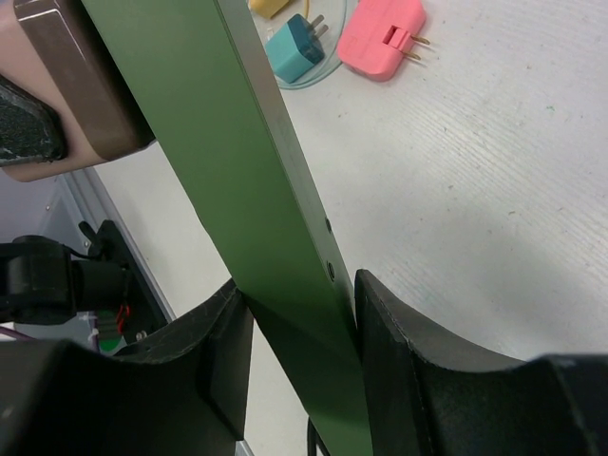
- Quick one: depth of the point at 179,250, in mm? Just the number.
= 440
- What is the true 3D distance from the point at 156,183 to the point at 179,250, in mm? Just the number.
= 102
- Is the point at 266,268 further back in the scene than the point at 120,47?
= yep
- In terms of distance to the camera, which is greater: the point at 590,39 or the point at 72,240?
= point at 72,240
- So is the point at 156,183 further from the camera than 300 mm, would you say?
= yep
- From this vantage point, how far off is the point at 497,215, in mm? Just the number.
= 248
